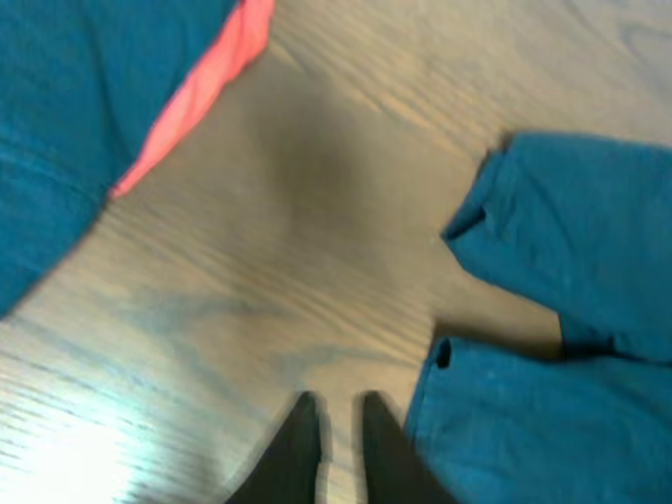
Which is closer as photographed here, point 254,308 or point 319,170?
point 254,308

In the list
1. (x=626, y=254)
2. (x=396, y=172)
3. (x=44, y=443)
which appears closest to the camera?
(x=44, y=443)

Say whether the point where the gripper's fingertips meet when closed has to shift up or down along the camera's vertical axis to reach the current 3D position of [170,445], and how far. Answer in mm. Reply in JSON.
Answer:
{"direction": "down", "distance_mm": 86}

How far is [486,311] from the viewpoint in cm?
36.7

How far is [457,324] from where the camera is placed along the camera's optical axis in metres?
0.36

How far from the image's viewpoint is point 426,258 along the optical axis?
360 millimetres

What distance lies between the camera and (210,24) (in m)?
0.32

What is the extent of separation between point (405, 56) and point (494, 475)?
1.134ft

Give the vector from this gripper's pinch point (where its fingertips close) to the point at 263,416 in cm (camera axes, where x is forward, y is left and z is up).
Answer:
(20.6, 4.8, -7.5)

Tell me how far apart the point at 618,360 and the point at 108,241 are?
1.308ft

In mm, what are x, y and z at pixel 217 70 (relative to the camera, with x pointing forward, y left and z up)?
(327, 85, 130)

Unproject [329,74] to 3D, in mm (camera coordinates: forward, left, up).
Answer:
(368, 5, 144)

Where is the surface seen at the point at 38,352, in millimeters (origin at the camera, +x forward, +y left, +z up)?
(270, 177, -60)

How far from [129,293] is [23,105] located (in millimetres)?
123

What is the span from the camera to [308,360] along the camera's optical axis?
316mm

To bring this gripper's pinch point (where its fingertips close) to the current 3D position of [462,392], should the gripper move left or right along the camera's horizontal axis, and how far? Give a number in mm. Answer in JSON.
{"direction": "right", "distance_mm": 94}

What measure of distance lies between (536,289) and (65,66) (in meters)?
0.37

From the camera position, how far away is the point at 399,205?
14.28 inches

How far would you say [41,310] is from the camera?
27.5cm

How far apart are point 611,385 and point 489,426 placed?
11.2cm

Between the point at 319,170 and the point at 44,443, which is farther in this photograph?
the point at 319,170

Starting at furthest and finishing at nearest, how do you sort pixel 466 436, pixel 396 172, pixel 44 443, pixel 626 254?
pixel 626 254 → pixel 396 172 → pixel 466 436 → pixel 44 443

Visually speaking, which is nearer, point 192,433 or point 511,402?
point 192,433

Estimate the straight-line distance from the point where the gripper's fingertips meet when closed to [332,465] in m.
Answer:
0.24

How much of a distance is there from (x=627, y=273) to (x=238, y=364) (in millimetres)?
338

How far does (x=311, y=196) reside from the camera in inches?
13.45

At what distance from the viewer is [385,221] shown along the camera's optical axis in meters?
0.36
